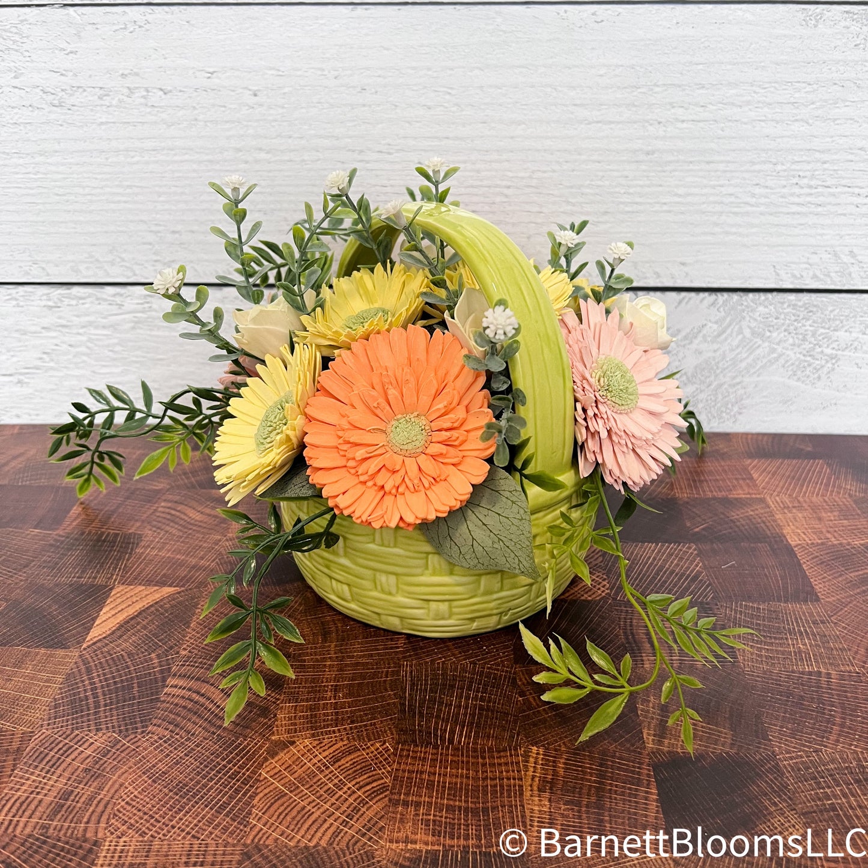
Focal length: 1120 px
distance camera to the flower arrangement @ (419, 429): 17.4 inches.
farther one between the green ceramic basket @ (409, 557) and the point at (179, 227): The point at (179, 227).
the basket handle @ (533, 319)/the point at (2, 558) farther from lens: The point at (2, 558).
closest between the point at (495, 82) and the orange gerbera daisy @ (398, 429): The orange gerbera daisy @ (398, 429).
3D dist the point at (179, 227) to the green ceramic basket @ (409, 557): 10.7 inches.
